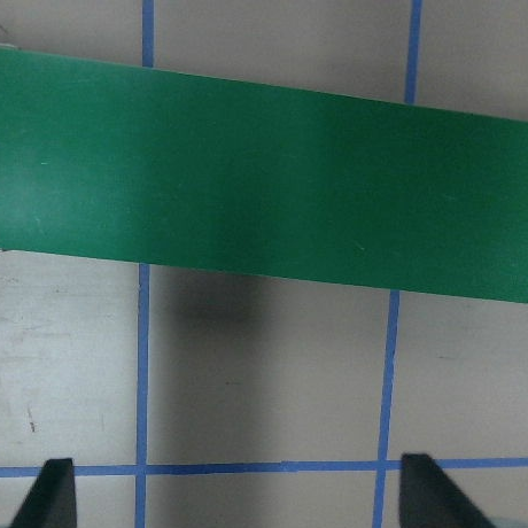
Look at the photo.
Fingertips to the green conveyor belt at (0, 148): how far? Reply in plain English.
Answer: My estimate: 33.0 centimetres.
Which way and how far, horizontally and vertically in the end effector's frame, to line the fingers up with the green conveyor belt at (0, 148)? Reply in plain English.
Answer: Go 15.8 centimetres left and 12.9 centimetres up.
